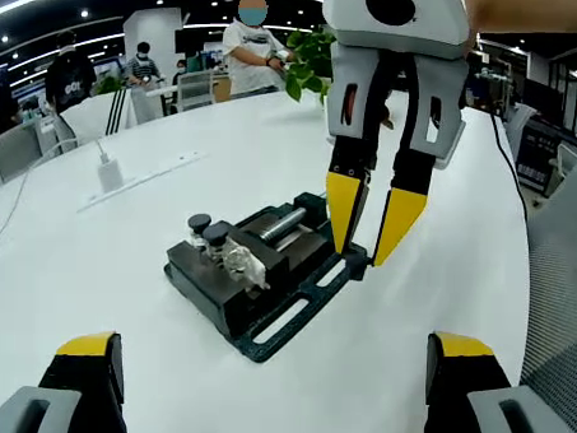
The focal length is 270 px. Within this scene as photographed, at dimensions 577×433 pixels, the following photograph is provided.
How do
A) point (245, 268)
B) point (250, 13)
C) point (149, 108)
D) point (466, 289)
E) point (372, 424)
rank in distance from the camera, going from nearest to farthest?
point (372, 424) < point (245, 268) < point (466, 289) < point (149, 108) < point (250, 13)

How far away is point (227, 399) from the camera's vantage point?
13.9cm

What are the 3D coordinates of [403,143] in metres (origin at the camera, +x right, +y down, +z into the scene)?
(0.063, -0.040, 0.135)

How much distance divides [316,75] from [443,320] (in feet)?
2.287

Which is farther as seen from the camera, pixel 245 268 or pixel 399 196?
pixel 245 268

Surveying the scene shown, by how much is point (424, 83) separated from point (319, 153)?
0.391 m

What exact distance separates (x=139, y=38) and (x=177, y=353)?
22.231 ft

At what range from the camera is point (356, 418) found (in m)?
0.127

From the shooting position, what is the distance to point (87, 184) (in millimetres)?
450

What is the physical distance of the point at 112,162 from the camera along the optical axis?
0.385 metres

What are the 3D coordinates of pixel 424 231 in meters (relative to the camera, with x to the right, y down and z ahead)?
(0.161, 0.016, 0.291)

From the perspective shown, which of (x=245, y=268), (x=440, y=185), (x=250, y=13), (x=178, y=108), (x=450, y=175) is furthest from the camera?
(x=178, y=108)

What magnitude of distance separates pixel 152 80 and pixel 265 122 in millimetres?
3692

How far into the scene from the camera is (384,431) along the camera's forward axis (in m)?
0.117

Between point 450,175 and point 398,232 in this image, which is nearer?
point 398,232

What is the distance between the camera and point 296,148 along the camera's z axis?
54.4 centimetres

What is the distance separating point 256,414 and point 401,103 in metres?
1.272

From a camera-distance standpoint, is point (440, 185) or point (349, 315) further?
point (440, 185)

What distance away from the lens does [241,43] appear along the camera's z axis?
1.636 m

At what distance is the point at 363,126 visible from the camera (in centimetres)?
14.4

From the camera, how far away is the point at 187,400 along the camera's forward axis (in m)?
0.135

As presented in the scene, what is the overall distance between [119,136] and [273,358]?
93.9 cm

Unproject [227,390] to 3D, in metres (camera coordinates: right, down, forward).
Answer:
(-0.038, 0.112, 0.145)
